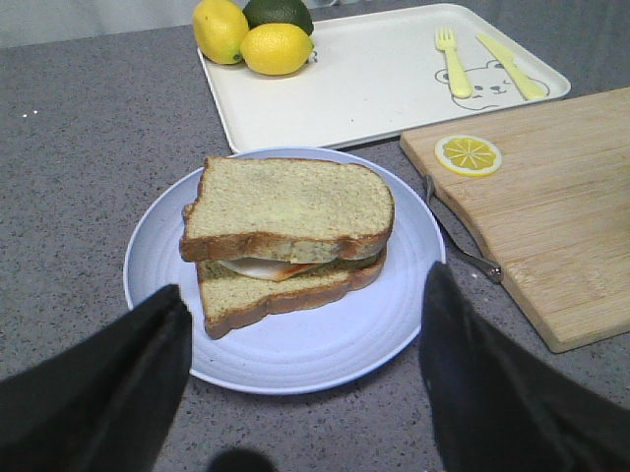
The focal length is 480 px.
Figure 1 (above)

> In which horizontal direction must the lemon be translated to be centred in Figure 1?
right
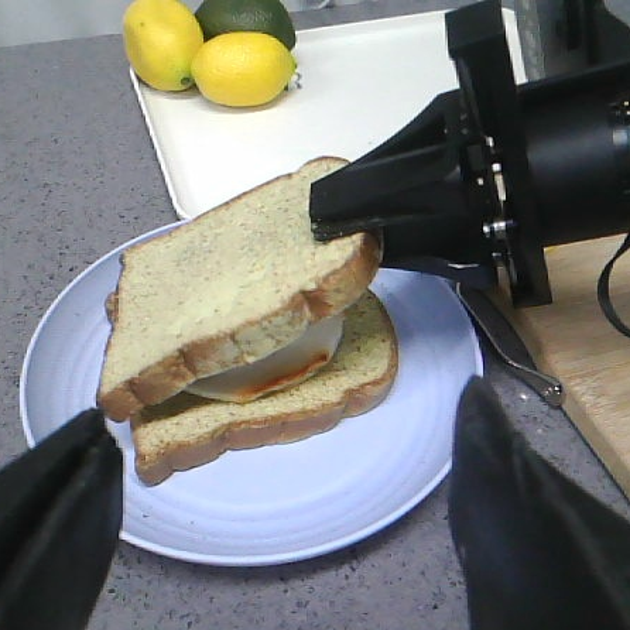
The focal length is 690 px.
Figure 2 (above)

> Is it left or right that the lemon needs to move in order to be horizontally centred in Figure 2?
right
